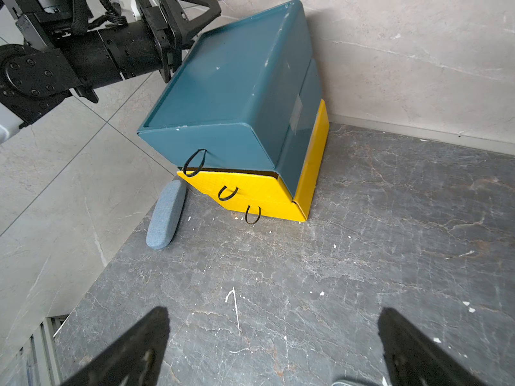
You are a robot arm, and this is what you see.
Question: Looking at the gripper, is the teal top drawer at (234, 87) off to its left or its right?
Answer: Left

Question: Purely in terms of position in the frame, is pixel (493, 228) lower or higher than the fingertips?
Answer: Higher

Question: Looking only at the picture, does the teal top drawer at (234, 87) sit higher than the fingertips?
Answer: Yes

